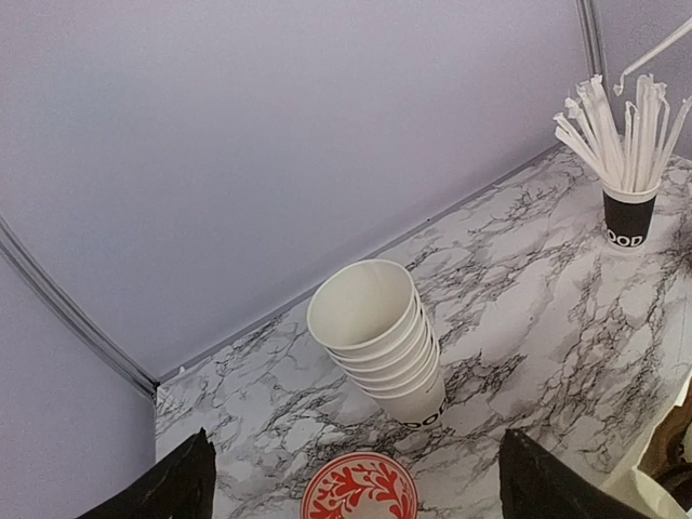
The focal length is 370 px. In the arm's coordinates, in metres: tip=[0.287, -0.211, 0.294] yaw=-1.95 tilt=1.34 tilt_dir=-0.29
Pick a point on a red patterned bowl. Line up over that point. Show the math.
Red patterned bowl: pixel (357, 486)
Going straight down, the gripper lands: below the picture
Offset right in the picture ≈ -0.101 m
Offset up in the picture ≈ 0.077 m
Picture right, in the arm's axes = (cos(yaw), sin(yaw)) = (cos(-1.95), sin(-1.95)) = (-0.370, -0.929)
Picture up, in the arm's axes = (-sin(yaw), cos(yaw)) = (0.929, -0.370)
Move = offset right × picture right + offset up × picture up = -0.101 × (-0.370, -0.929) + 0.077 × (0.929, -0.370) = (0.109, 0.065) m
New position = tip + move = (0.287, -0.211) + (0.109, 0.065) = (0.396, -0.146) m
Distance to move = √(0.109² + 0.065²) = 0.127 m
Lined up before the move (within 0.02 m)? 0.127 ≥ 0.02, so no
